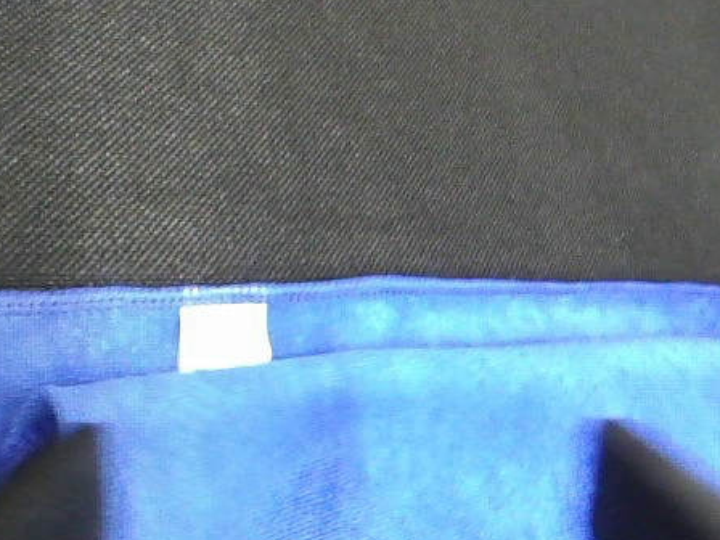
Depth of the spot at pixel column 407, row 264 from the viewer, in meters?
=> approximately 0.252 meters
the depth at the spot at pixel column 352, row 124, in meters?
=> approximately 0.266 meters
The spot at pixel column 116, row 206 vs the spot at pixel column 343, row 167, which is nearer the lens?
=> the spot at pixel column 116, row 206
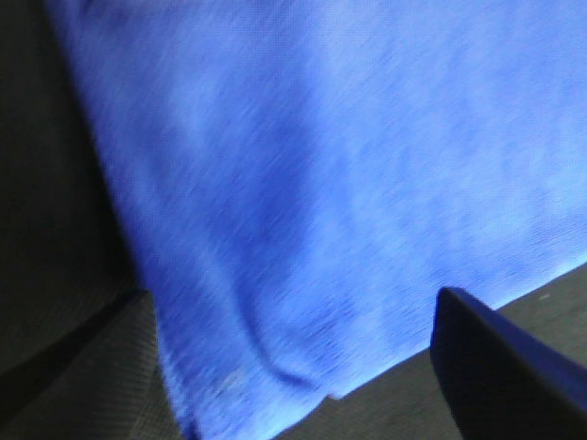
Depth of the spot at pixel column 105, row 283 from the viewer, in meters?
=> approximately 0.136 meters
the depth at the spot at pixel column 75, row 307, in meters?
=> approximately 0.134 meters
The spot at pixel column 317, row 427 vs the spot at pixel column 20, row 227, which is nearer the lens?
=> the spot at pixel column 20, row 227
